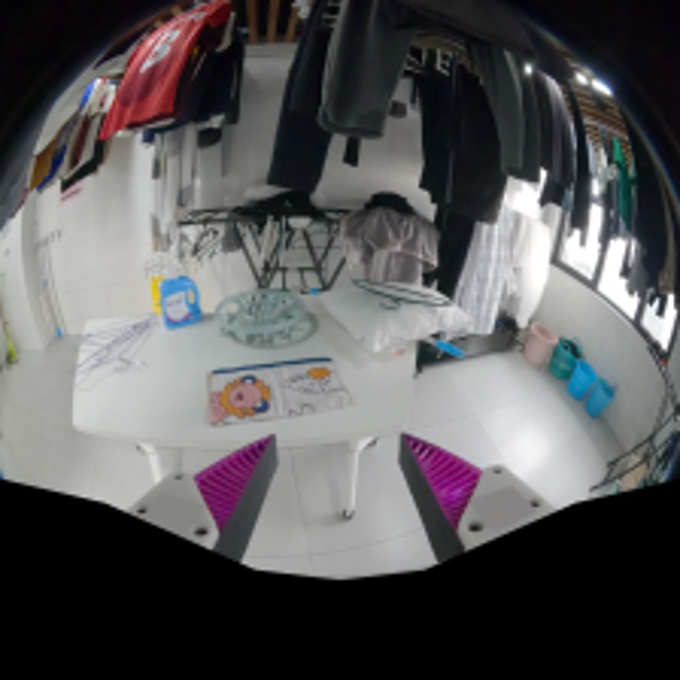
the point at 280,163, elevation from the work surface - 53.7 centimeters
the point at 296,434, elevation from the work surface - 0.0 centimeters
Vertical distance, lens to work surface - 47.4 centimeters
